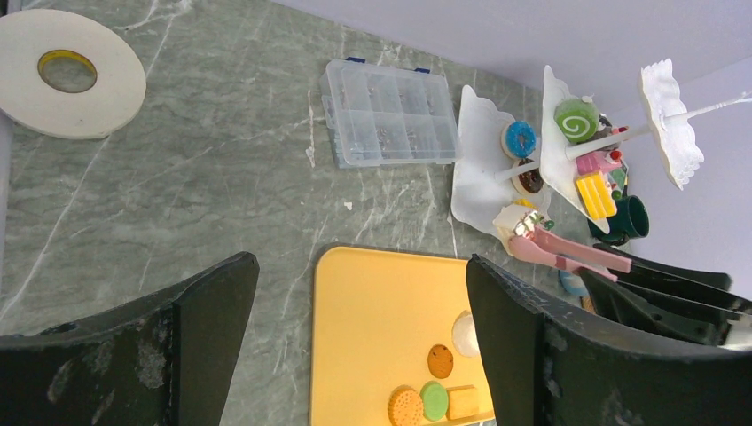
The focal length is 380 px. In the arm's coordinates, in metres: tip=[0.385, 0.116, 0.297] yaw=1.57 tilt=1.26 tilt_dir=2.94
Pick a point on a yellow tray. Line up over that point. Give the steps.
Yellow tray: pixel (390, 296)
Spot straight below the gripper: (215, 307)
Gap right in the image ≈ 0.211 m
Gap up in the image ≈ 0.025 m
Image right, in the arm's axes = (cos(yaw), sin(yaw)) = (cos(1.57), sin(1.57)) = (0.001, 1.000)
Image up, in the arm's axes = (-sin(yaw), cos(yaw)) = (-1.000, 0.001)
Move = gap right × image right + gap up × image up = 0.211 × (0.001, 1.000) + 0.025 × (-1.000, 0.001) = (-0.025, 0.211) m
Goal = tip + move = (0.385, 0.116) + (-0.025, 0.211) = (0.360, 0.327) m
Length of the move = √((-0.025)² + 0.211²) = 0.212 m
Lined up to begin with (within 0.02 m)? 0.212 ≥ 0.02, so no
